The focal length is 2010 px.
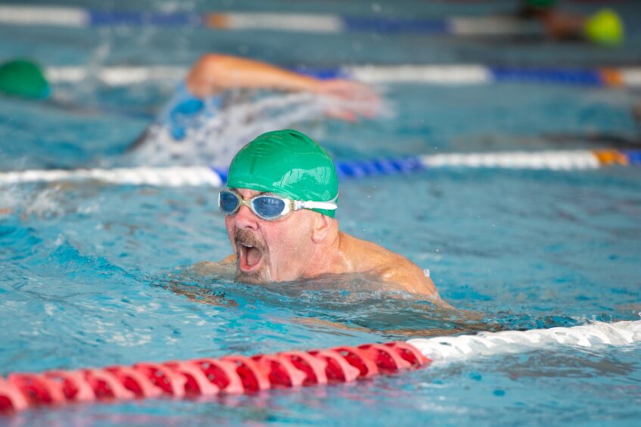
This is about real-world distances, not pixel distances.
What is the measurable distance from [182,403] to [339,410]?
0.37 metres

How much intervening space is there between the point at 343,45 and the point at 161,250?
457 inches

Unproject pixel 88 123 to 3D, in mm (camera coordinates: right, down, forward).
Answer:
(-1424, -550, 12297)

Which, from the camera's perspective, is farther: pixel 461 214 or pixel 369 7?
pixel 369 7

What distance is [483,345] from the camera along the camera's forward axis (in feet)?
18.4

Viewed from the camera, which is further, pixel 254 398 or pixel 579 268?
pixel 579 268

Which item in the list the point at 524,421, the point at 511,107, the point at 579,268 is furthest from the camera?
the point at 511,107

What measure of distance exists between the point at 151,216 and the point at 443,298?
6.12 ft

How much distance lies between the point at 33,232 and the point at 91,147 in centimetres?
372

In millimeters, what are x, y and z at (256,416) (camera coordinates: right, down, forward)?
(-143, 456, 4504)

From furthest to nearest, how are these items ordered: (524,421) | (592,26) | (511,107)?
(592,26) → (511,107) → (524,421)

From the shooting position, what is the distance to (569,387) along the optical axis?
514cm

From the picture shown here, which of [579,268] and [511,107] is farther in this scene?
[511,107]

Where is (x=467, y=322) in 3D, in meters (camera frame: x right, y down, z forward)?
(0.44, 0.33, 6.03)

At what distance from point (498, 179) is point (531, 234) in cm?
214

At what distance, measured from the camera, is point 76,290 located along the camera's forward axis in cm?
622

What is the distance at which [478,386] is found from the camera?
5109 mm

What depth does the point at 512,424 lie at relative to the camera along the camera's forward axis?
462 cm

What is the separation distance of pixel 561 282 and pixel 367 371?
2864 millimetres

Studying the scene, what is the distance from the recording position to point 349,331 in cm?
577

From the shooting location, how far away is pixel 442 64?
18.3 metres

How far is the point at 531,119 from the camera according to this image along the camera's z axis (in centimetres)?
1486

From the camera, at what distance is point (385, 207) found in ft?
32.6
